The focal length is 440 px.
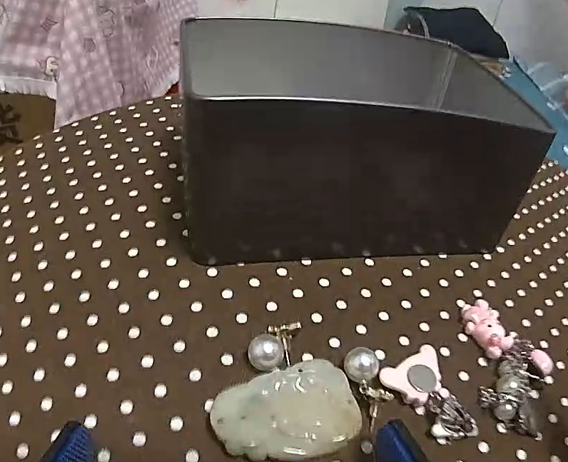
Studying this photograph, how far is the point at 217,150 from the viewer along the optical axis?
13.2cm

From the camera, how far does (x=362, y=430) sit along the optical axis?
0.12m

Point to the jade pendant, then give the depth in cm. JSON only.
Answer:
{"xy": [286, 413], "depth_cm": 11.5}

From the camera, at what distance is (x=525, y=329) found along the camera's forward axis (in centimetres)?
16.4

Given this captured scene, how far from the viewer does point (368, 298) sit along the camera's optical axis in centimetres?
16.3

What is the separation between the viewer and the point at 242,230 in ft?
0.52

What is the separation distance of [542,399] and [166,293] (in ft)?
0.48

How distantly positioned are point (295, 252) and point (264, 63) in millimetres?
99

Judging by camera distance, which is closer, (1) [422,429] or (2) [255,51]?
(1) [422,429]

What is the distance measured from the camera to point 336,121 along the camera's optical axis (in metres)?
0.13

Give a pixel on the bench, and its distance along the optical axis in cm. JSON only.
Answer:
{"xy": [22, 333], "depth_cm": 13.1}

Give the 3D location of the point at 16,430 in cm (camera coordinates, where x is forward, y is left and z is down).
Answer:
(10.5, 8.1, 5.8)

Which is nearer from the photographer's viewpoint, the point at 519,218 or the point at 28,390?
the point at 28,390

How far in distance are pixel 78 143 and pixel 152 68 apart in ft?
2.84

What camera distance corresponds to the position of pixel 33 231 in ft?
0.56

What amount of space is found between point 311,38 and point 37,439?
7.96 inches

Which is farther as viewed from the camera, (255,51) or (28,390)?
(255,51)

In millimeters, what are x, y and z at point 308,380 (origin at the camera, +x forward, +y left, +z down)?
(125, -8, 43)

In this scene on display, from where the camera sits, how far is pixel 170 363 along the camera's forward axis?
132mm
